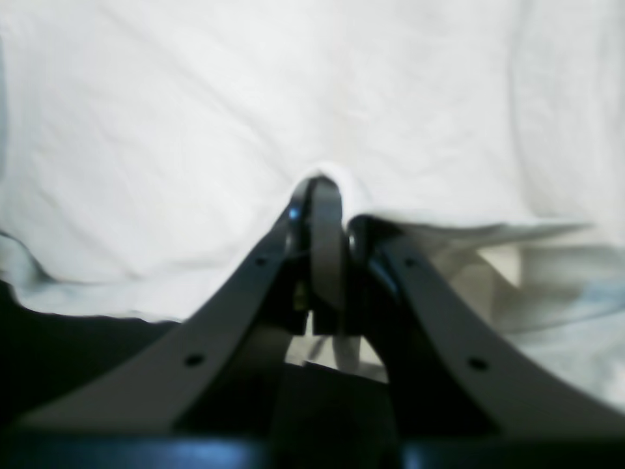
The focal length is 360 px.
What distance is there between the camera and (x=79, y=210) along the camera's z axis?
1.174ft

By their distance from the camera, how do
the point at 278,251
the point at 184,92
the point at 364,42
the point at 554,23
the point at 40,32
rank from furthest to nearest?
the point at 40,32, the point at 184,92, the point at 364,42, the point at 554,23, the point at 278,251

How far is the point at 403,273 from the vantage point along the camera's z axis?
8.0cm

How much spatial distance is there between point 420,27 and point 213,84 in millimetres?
145

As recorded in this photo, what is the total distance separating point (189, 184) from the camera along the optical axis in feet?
0.897

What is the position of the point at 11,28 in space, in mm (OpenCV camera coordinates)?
(-330, -226, 407)

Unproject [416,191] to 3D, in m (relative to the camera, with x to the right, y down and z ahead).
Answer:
(0.054, -0.022, 0.182)

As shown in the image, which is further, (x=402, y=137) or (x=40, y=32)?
(x=40, y=32)

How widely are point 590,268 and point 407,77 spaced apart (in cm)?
12.2

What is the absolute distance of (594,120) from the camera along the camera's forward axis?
0.457 ft

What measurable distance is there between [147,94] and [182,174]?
7.5 centimetres

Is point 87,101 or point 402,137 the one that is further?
point 87,101

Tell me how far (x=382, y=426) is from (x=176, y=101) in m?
0.260

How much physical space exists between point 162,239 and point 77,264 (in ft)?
0.397

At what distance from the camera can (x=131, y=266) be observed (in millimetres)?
307

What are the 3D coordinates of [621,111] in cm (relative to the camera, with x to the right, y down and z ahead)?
(12.4, -5.0, 13.5)

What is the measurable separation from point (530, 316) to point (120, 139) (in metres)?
0.328

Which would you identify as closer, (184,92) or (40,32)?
(184,92)

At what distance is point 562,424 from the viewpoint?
0.045m

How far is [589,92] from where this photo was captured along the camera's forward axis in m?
0.139

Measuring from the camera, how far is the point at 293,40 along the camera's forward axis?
0.705 ft

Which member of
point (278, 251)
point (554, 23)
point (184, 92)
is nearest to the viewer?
point (278, 251)

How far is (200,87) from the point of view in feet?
0.851
